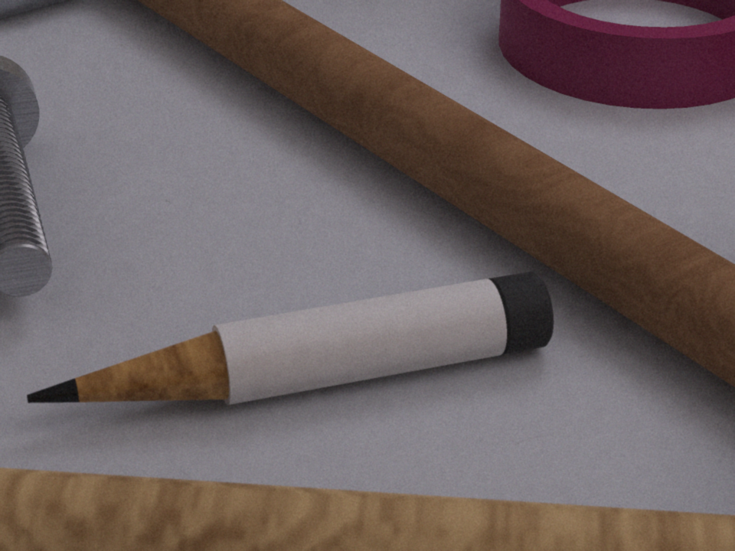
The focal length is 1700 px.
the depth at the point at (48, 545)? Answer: Around 13.0 inches.
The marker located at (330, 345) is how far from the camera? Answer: Around 15.5 inches.
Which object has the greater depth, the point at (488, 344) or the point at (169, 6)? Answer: The point at (169, 6).
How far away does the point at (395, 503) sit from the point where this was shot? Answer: Around 13.1 inches.
